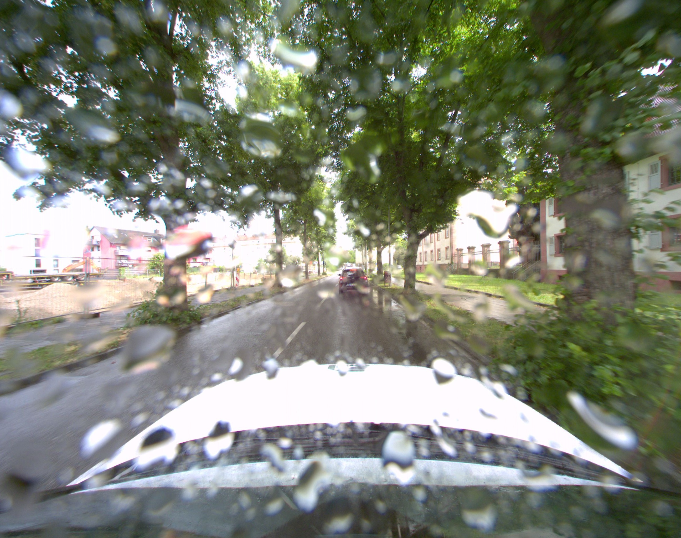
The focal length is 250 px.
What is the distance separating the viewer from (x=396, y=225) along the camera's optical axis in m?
23.6

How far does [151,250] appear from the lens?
7461 cm

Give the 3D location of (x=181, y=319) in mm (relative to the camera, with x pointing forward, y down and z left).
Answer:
(7467, 1516, 4808)

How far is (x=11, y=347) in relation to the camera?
5482 mm

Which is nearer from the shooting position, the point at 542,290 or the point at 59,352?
the point at 542,290

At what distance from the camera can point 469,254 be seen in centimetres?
3257

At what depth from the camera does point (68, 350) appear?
17.2ft

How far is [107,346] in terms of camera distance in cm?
537

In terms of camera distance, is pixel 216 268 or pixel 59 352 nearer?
pixel 59 352

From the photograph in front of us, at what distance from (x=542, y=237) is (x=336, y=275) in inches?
680

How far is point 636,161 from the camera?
9.10 ft

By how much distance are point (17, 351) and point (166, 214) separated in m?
4.16

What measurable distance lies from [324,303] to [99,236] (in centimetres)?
8414

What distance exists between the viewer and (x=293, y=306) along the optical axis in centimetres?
1107

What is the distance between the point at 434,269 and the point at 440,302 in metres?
37.8

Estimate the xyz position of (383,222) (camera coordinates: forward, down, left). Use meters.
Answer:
(23.95, -4.19, -3.58)

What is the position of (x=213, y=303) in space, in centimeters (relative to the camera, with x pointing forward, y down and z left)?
(1241, 172, 642)

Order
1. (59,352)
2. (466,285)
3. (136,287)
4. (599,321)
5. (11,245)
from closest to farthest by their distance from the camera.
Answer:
(599,321) → (59,352) → (466,285) → (136,287) → (11,245)

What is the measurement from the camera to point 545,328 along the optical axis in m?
3.06

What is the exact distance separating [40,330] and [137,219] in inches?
155

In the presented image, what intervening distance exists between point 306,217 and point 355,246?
35734 mm

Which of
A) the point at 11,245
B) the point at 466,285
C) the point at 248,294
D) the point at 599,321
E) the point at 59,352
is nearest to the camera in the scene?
the point at 599,321

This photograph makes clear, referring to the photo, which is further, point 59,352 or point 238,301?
point 238,301
